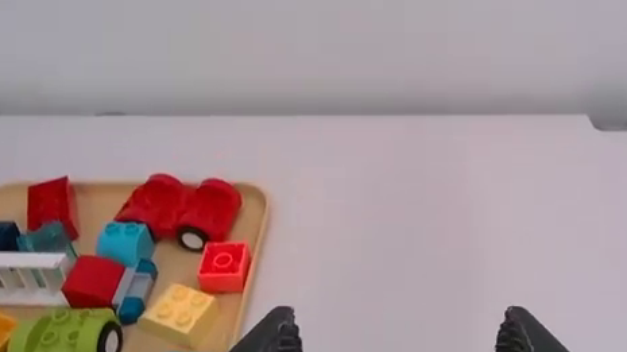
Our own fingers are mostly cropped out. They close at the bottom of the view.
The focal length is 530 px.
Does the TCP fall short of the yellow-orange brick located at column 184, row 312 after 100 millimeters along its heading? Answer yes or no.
Yes.
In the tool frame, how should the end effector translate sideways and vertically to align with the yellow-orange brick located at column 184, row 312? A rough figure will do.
Left: 144 millimeters; down: 187 millimeters.
